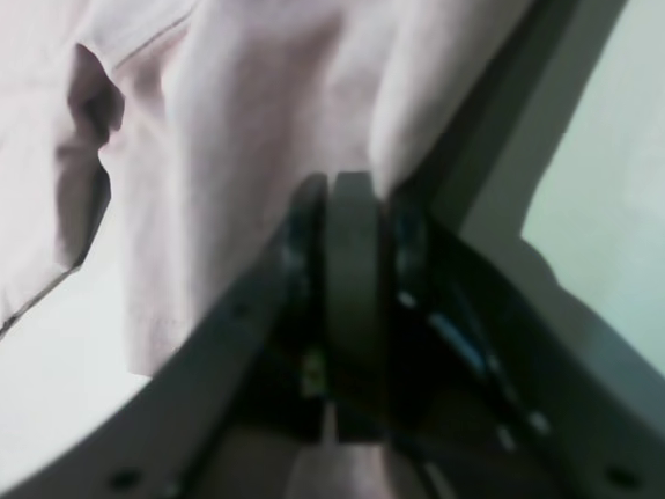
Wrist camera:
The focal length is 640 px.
* **range to the spot at pixel (500, 175):** 9.7 centimetres.
* **closest to lens, the spot at pixel (183, 444) or the spot at pixel (83, 217):** The spot at pixel (183, 444).
* **the spot at pixel (245, 342) range from camera:** 8.0 centimetres.
* **farther from camera (the spot at pixel (406, 298) vs the spot at pixel (207, 415)):** The spot at pixel (406, 298).
* **lens-to-spot at pixel (621, 456) distance:** 5.8 centimetres.
* **dist the spot at pixel (621, 456) to the spot at pixel (245, 342):** 4.5 centimetres.
